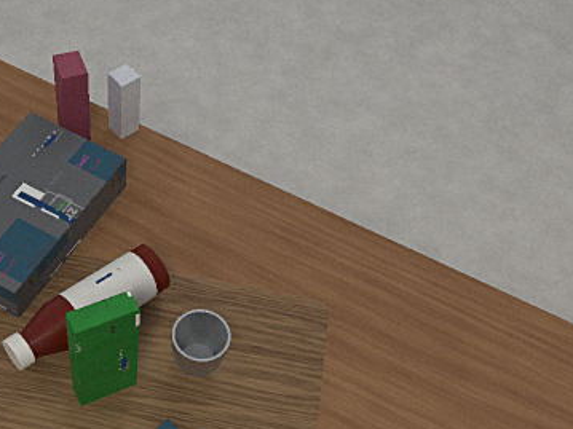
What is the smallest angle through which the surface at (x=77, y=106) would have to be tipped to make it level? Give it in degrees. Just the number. 90
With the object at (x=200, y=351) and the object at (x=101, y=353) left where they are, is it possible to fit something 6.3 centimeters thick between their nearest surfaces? No.
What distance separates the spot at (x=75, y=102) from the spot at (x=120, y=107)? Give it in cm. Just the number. 4.7
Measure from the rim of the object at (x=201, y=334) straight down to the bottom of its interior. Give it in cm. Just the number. 4.5
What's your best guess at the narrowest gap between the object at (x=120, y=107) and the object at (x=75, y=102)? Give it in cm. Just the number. 2.4
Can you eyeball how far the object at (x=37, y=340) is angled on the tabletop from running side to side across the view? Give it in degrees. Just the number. 43
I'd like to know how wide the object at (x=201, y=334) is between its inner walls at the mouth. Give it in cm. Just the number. 4.6
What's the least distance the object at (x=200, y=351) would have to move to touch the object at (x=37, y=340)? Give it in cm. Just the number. 4.3
